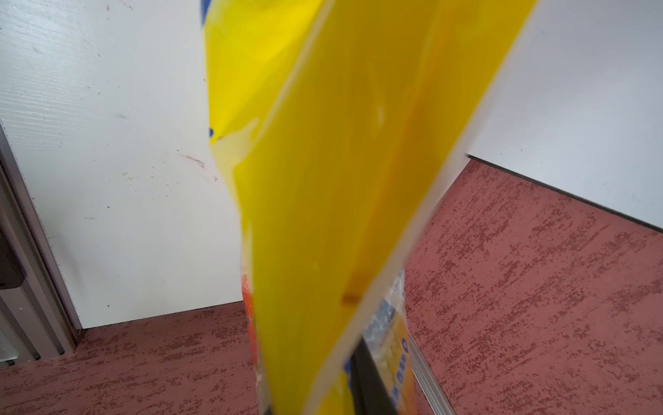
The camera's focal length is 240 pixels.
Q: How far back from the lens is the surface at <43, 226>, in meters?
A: 0.282 m.
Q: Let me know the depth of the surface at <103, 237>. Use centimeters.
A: 32.2 cm.
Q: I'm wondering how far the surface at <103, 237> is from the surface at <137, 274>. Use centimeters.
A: 8.8 cm.
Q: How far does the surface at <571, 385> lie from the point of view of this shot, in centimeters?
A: 42.7 cm.
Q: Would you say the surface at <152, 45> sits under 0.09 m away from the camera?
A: No.
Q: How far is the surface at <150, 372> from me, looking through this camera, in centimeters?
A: 46.7 cm.
